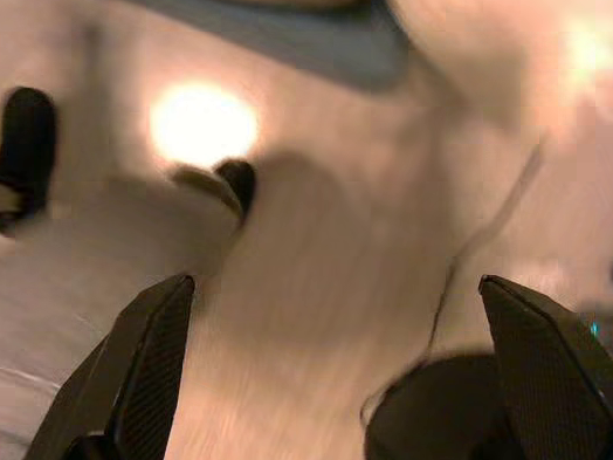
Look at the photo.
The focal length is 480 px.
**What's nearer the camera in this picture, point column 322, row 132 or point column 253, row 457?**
point column 322, row 132

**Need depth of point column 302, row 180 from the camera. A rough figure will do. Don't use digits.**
twenty-five inches

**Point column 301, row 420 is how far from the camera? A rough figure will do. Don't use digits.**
twenty-eight inches

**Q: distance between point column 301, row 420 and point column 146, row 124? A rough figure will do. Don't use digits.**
nineteen inches

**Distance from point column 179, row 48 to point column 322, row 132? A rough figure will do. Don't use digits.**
eight inches

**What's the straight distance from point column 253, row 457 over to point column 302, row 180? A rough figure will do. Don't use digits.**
seventeen inches

